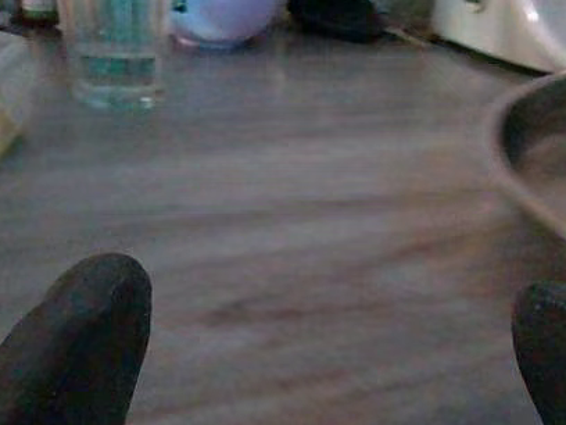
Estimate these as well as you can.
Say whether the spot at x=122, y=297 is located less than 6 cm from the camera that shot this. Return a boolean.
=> False
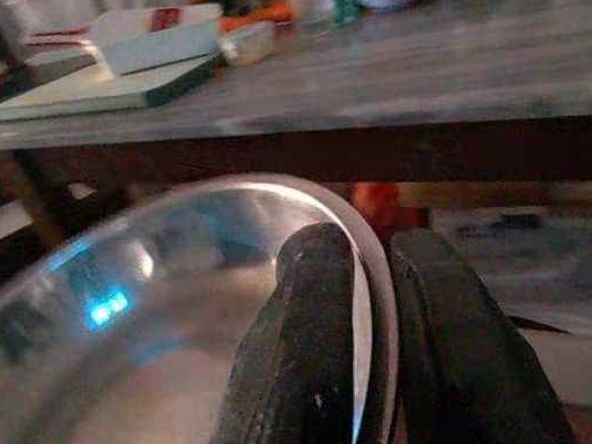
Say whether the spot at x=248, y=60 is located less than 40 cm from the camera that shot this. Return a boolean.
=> False
